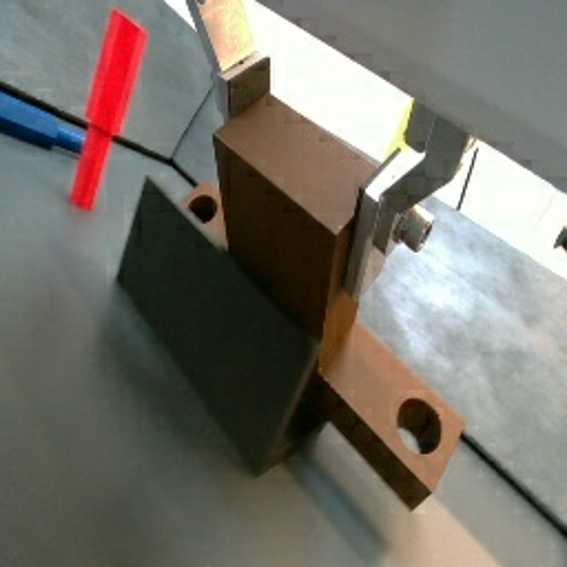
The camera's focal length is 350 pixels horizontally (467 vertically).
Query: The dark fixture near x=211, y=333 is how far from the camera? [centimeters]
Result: Estimated at 15.6 cm.
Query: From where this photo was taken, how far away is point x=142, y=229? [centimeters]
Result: It's about 18.5 cm away.
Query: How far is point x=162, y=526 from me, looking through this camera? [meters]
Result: About 0.104 m.
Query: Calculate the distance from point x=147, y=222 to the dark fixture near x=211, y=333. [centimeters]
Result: Approximately 6.3 cm.
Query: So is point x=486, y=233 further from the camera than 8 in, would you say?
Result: Yes
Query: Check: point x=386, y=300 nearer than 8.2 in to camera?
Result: No
